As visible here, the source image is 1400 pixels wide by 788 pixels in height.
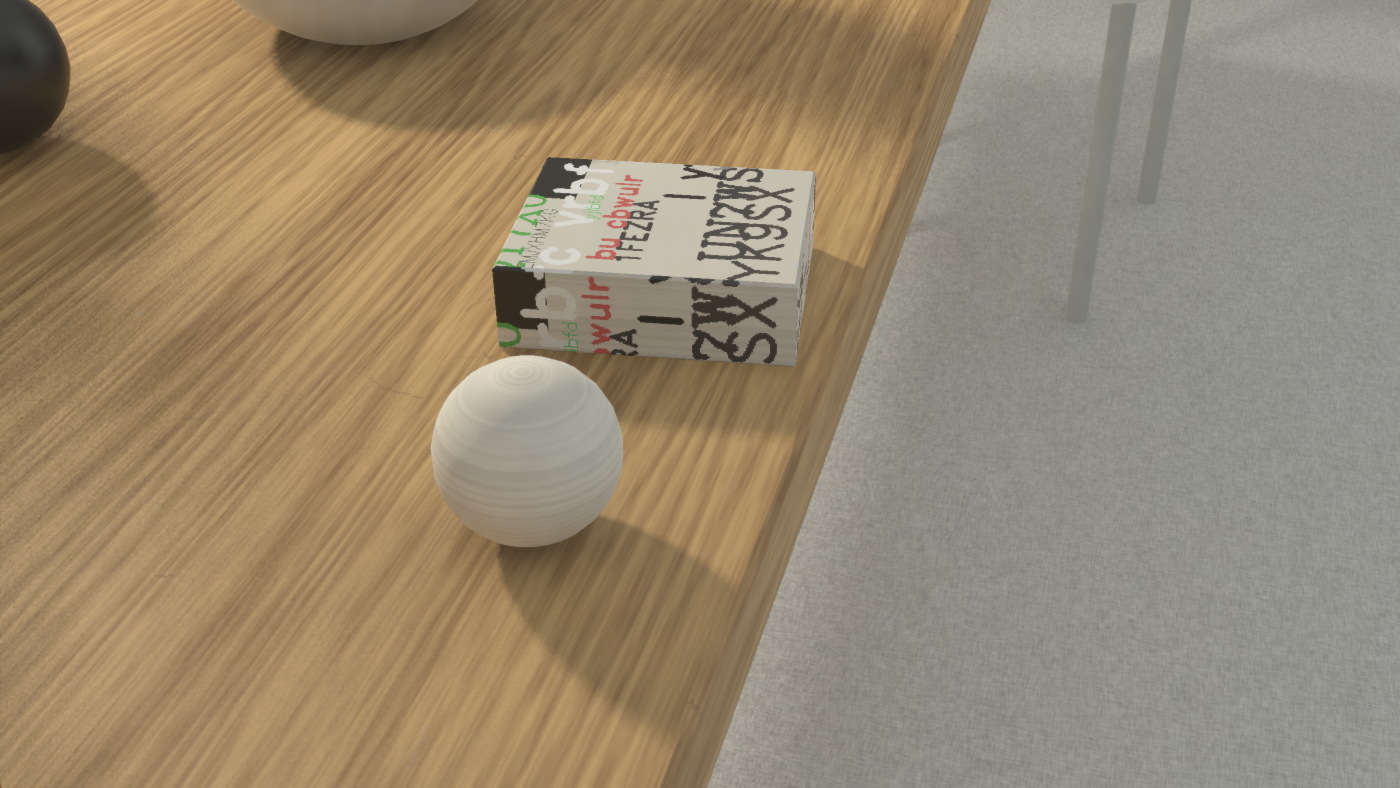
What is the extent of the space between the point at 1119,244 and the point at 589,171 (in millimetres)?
1873

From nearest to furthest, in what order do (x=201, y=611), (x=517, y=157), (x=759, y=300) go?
(x=201, y=611) → (x=759, y=300) → (x=517, y=157)

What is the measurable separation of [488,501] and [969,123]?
2.329m

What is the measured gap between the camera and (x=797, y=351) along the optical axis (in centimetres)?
42.2

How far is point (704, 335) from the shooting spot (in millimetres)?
413

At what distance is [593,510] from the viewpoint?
0.341 m

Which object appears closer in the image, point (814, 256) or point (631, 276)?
point (631, 276)

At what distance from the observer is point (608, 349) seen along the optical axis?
420 millimetres

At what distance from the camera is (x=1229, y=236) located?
2.233m

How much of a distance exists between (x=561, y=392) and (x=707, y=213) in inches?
4.60

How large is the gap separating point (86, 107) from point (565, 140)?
0.581 feet

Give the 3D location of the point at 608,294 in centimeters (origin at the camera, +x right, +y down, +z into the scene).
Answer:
(-2.4, -2.6, 41.0)

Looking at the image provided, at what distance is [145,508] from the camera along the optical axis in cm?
36.7

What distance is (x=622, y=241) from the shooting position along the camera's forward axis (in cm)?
42.1

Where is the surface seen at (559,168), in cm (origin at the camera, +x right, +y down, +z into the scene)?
(-4.1, -6.7, 45.9)

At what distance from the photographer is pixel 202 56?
600 millimetres

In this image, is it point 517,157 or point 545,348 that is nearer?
point 545,348
